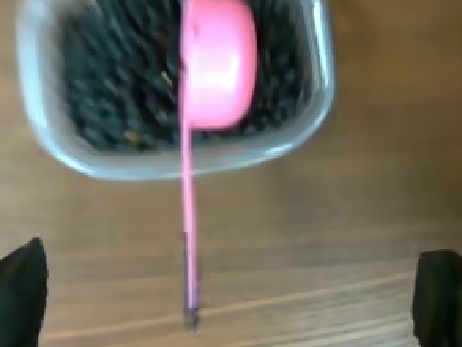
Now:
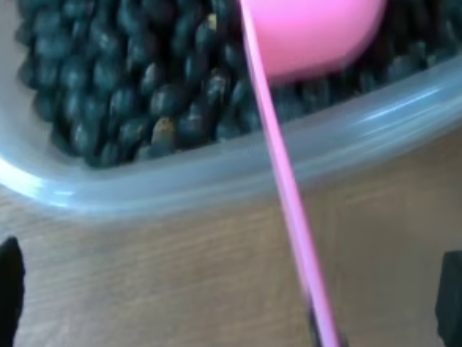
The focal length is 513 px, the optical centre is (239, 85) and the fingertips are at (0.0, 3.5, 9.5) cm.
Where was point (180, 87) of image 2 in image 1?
[144, 114]
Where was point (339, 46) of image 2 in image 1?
[224, 123]
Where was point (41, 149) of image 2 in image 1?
[73, 140]
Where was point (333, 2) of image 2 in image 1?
[224, 108]
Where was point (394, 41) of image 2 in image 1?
[254, 113]
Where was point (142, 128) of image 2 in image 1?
[121, 133]
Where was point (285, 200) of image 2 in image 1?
[188, 191]
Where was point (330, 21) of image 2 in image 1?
[221, 114]
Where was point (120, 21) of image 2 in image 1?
[116, 71]
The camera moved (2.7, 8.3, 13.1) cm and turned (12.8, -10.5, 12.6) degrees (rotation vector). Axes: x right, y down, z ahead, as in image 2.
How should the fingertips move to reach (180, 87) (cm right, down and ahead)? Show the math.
In image 1: (144, 114)
Lens distortion: small
Without the rotation = (144, 114) rotated by (-12.8, 10.5, -12.6) degrees = (258, 241)
Disparity in y = 241 - 87 = 154 px
Pixels from centre = 241 - 85 = 156 px
Depth = (focal length · move down - pixels from centre · move ahead) / disparity = (513 · 8.3 - 156 · 13.1) / 154 = (4257.9 - 2043.6) / 154 = 2214.3 / 154 = 14.4 cm
Right of the camera = (x - centre x) · depth / focal length = (180 - 239) · 14.4 / 513 = -1.7 cm
Down from the camera = (y - centre y) · depth / focal length = (87 - 85) · 14.4 / 513 = 0.1 cm
Offset = (right, down, depth) - fingertips = (-1.7, 0.1, 14.4) - (0.0, 3.5, 9.5) = (-1.7, -3.4, 4.9) cm
Between the fingers? no
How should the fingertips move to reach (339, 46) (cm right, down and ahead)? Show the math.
In image 1: (224, 123)
Lens distortion: small
Without the rotation = (224, 123) rotated by (-12.8, 10.5, -12.6) degrees = (342, 235)
Disparity in y = 235 - 46 = 189 px
Pixels from centre = 235 - 85 = 150 px
Depth = (focal length · move down - pixels from centre · move ahead) / disparity = (513 · 8.3 - 150 · 13.1) / 189 = (4257.9 - 1965) / 189 = 2292.9 / 189 = 12.1 cm
Right of the camera = (x - centre x) · depth / focal length = (339 - 239) · 12.1 / 513 = 2.4 cm
Down from the camera = (y - centre y) · depth / focal length = (46 - 85) · 12.1 / 513 = -0.9 cm
Offset = (right, down, depth) - fingertips = (2.4, -0.9, 12.1) - (0.0, 3.5, 9.5) = (2.4, -4.4, 2.6) cm
Between the fingers? no
